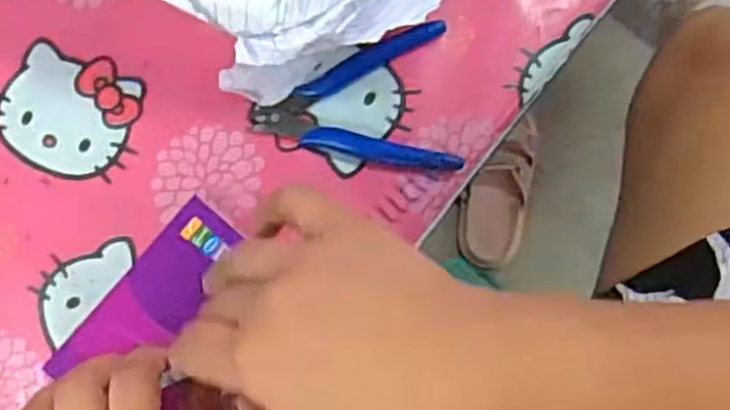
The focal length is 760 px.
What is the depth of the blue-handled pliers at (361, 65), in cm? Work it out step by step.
Edge pixels: (249, 113), (464, 163)
Physical span across the view ≈ 12.7 cm
Span in pixels = √((464 − 249)² + (163 − 113)²) = 221 px
Distance = focal length × physical span / span in pixels = 760 × 12.7 / 221 = 43.7 cm
